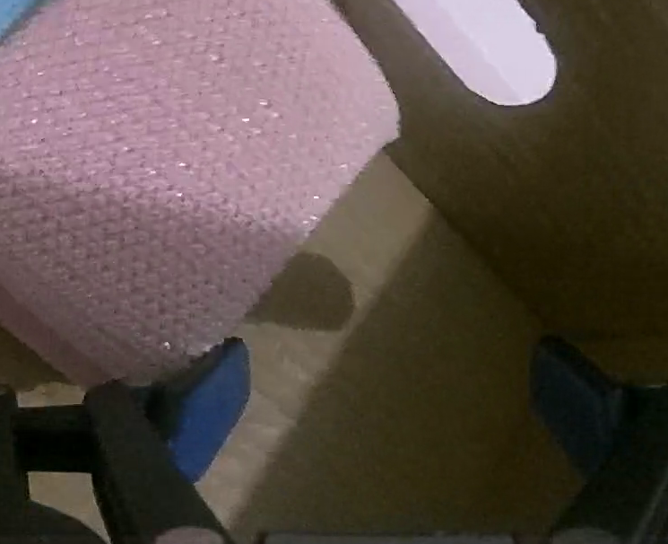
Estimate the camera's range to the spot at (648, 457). About 0.079 m from the camera.
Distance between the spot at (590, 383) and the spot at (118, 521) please About 0.083 m, straight-line.
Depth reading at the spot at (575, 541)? 0.064 m.
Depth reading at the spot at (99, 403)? It's 0.099 m away.
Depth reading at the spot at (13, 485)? I'd say 0.076 m.
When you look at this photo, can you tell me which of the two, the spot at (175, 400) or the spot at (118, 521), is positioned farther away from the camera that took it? The spot at (175, 400), by depth.
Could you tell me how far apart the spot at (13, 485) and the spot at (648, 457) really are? roughly 0.081 m
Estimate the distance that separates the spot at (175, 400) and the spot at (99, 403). Best guess: 0.015 m.
